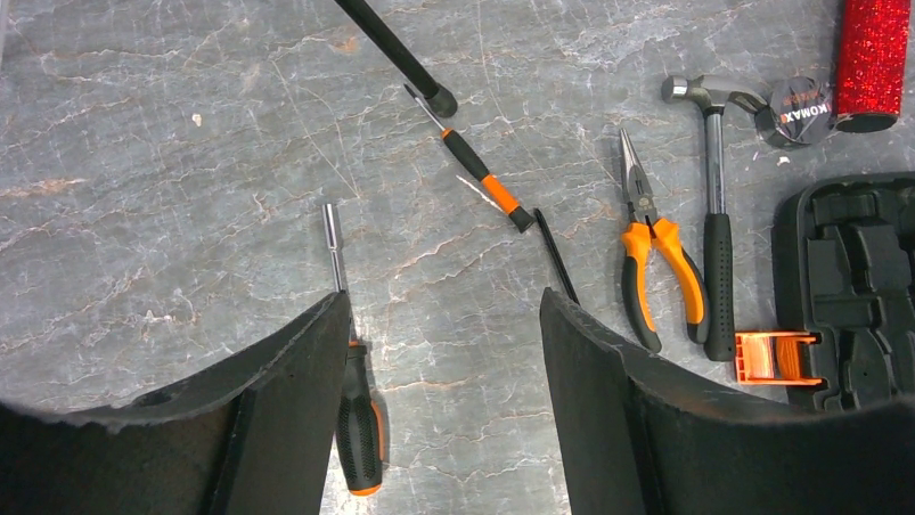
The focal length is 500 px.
**Question:** Along the gripper's pointing direction, how far is the fingertip plane from the hammer? Measure in cm.
**Answer:** around 24.0 centimeters

**Question:** How far left/right must the TCP travel to sit in line with the short screwdriver at (x=456, y=144)? Measure in cm.
**Answer:** 0.6 centimeters to the right

**Question:** does the tool need to go right to center on the pliers
(yes/no)
**Answer:** yes

**Question:** how far till the fingertips are even with the pliers
Measure in cm.
**Answer:** around 15.2 centimeters

**Question:** How far ahead, along the approach direction, is the short screwdriver at (x=456, y=144) from the gripper fingers? Measure in cm.
**Answer:** around 20.6 centimeters

**Question:** How far must the arm move sideways so the gripper is aligned with the hammer? Measure in cm.
**Answer:** 19.7 centimeters to the right

